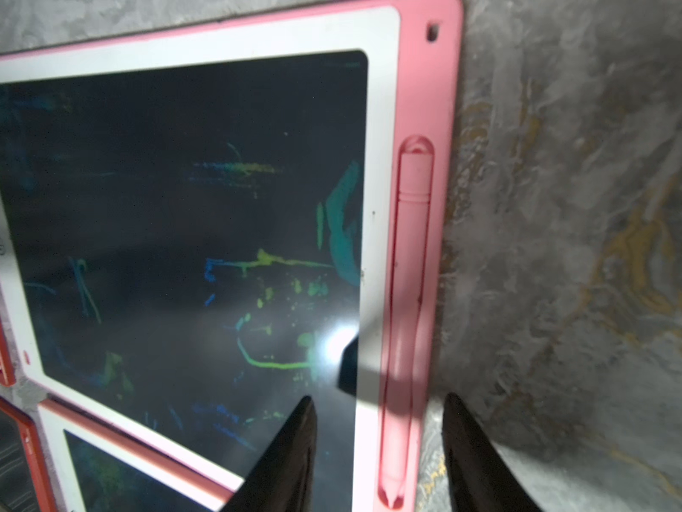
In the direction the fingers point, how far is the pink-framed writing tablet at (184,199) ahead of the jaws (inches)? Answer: 1.9 inches
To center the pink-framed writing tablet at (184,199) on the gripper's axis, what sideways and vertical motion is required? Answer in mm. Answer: 80 millimeters left, then 54 millimeters up
